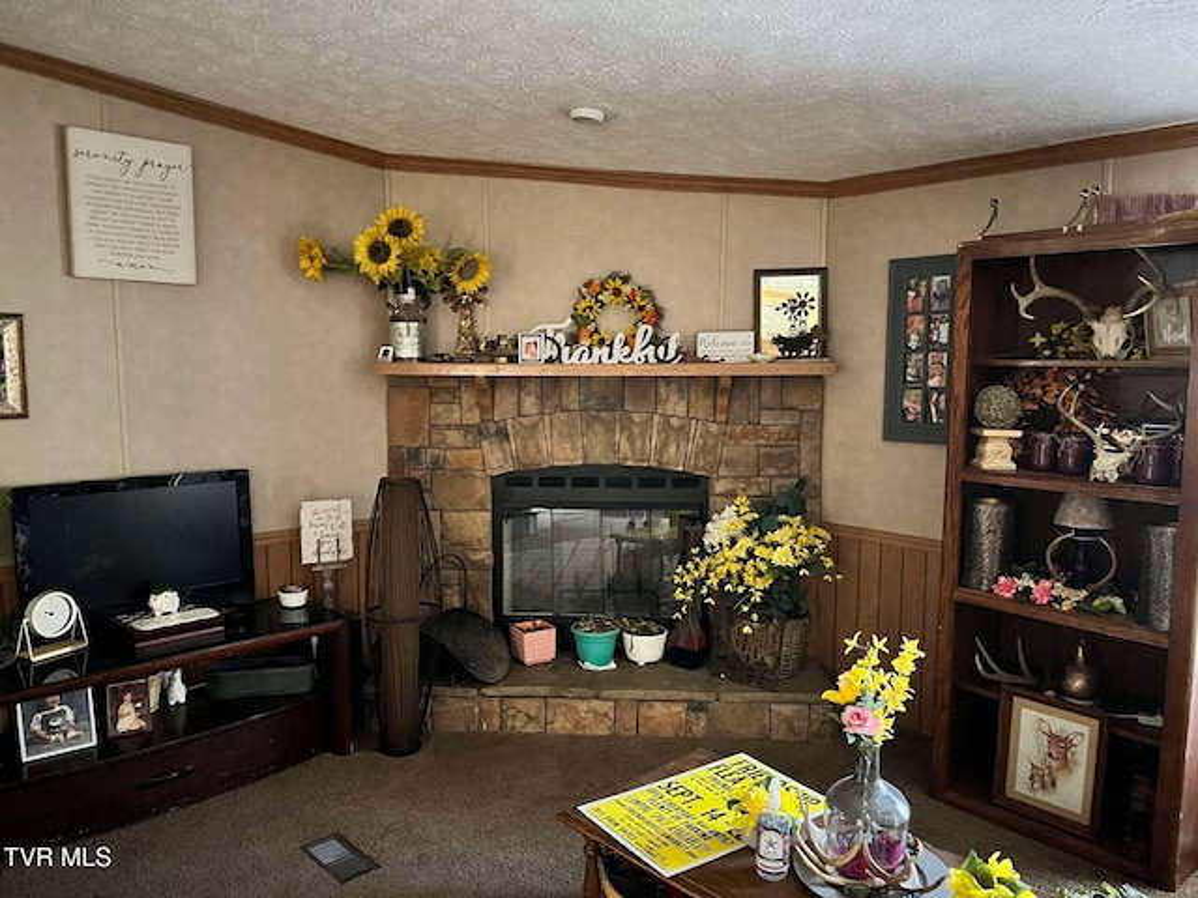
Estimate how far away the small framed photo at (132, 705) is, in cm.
304.3
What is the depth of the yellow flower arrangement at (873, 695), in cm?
194.6
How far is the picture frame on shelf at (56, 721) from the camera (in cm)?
285.9
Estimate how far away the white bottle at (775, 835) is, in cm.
199.5
